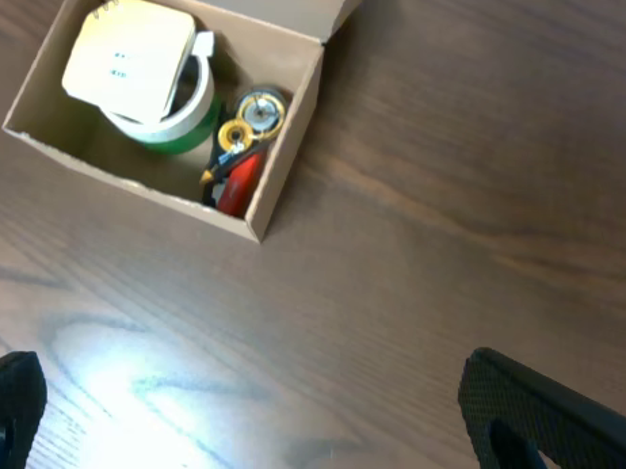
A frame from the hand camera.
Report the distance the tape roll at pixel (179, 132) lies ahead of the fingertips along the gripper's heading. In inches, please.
10.4
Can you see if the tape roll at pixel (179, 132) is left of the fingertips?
yes
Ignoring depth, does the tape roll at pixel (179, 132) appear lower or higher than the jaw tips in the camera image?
higher
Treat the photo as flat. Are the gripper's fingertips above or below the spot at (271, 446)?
above
